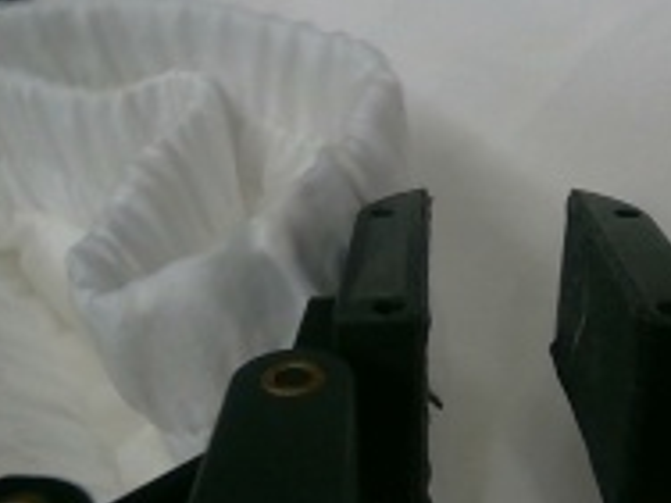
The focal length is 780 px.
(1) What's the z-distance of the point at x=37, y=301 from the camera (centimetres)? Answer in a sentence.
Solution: That's 19.6 cm.
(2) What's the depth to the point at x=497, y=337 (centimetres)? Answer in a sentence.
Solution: It's about 16.4 cm away.
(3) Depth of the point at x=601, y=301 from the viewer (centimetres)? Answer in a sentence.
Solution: It's 8.6 cm away.
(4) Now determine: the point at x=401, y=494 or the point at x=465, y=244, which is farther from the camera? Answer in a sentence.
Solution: That's the point at x=465, y=244.
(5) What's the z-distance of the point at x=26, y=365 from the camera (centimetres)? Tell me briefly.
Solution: Roughly 18.6 cm from the viewpoint.
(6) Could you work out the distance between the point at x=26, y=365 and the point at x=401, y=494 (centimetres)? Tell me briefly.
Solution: About 13.0 cm.
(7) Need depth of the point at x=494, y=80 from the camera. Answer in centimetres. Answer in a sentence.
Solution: The point at x=494, y=80 sits about 19.6 cm away.
